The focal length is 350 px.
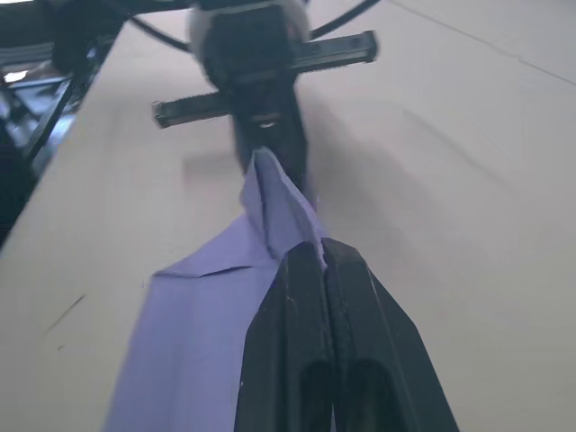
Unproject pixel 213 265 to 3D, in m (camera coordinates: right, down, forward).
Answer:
(-0.034, 0.024, 0.163)

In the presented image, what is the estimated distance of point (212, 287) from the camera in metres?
0.155

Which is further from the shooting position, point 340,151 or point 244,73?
point 340,151

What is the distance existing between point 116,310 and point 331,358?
0.416ft

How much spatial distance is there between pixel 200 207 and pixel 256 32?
9.7 cm

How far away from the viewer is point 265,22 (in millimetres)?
154

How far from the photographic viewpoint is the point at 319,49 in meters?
0.172

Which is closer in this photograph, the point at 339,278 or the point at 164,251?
the point at 339,278

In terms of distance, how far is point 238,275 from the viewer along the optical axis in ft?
0.515

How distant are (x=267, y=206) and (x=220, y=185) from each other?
7.1 cm

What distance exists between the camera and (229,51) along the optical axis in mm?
153

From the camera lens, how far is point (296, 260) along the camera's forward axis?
0.080 meters

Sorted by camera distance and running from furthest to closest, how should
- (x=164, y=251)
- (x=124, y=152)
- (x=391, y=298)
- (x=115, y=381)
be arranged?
(x=124, y=152)
(x=164, y=251)
(x=115, y=381)
(x=391, y=298)

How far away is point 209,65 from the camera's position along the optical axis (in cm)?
15.8

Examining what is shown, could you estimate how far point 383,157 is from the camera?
0.232 metres

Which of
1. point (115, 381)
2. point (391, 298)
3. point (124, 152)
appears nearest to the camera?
point (391, 298)

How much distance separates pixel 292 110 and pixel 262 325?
0.398 ft

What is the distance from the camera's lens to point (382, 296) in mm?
69

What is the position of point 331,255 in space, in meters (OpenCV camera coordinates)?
(0.010, 0.009, 0.079)

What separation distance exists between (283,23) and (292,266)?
123mm

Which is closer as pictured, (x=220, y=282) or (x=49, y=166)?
(x=220, y=282)

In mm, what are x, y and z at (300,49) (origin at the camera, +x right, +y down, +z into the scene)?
(6, -78, 168)

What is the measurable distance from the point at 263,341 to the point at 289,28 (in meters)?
0.143
